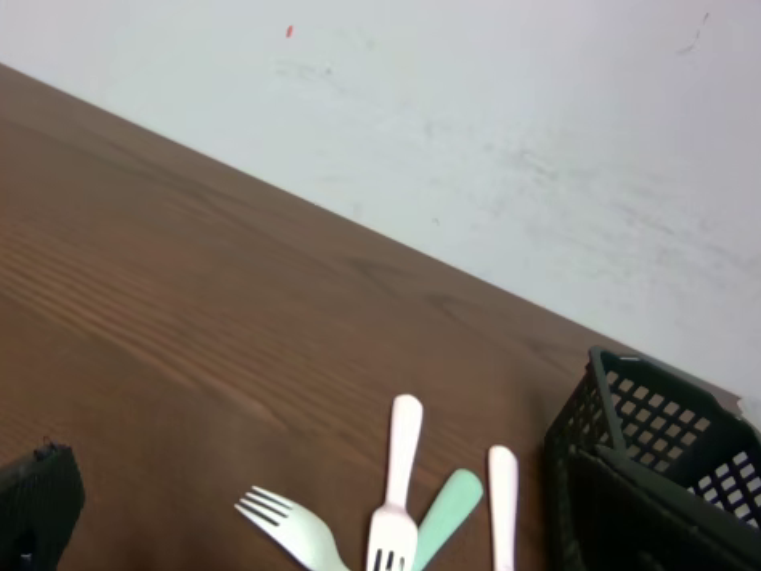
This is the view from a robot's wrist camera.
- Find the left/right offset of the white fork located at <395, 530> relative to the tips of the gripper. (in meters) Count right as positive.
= +0.045
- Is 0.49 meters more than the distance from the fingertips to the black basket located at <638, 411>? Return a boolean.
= True
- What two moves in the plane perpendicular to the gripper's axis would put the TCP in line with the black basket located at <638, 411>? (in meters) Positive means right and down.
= [+0.233, +0.175]
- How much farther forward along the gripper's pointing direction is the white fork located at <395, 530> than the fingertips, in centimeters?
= 13.8
